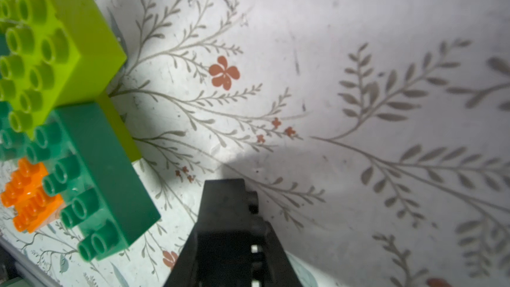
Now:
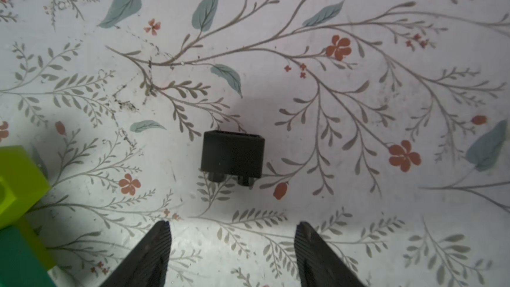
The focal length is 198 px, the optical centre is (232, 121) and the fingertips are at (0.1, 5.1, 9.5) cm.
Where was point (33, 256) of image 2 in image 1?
[116, 141]
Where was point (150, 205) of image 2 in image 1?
[251, 108]
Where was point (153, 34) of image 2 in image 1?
out of view
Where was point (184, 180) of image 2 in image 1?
[315, 74]
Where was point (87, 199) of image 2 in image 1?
[170, 89]
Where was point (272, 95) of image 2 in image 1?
out of view
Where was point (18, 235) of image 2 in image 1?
[100, 114]
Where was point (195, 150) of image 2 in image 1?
[349, 15]
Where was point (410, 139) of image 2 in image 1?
out of view
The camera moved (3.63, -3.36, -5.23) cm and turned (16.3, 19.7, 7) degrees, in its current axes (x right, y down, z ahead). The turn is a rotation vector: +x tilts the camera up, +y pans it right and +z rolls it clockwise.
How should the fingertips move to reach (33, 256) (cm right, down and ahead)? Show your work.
In image 1: (116, 141)
Lens distortion: small
With the camera's turn undone = (116, 141) rotated by (-16.3, -19.7, -7) degrees = (-17, 248)
Shift in x = -17 - 33 = -50 px
Pixels from centre = -17 - 232 = -249 px
Depth = (focal length · move right - pixels from centre · move ahead) / shift = (198 · 3.63 - (-249) · (-5.23)) / (-50) = (718.74 - 1302.27) / (-50) = -583.53 / (-50) = 11.7 cm
Right of the camera ≈ -11.8 cm
Down from the camera ≈ 7.5 cm
Offset = (right, down, depth) - fingertips = (-11.8, 7.5, 11.7) - (0.1, 5.1, 9.5) = (-11.9, 2.4, 2.2) cm
Between the fingers? no
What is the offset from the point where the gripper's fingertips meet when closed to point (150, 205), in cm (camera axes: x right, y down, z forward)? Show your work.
In image 1: (251, 108)
Lens distortion: small, but non-square pixels can throw off triangulation
Depth ≈ 13.7 cm
Right of the camera ≈ -5.7 cm
Down from the camera ≈ 5.4 cm
Offset = (right, down, depth) - fingertips = (-5.7, 5.4, 13.7) - (0.1, 5.1, 9.5) = (-5.8, 0.3, 4.2) cm
Between the fingers? no
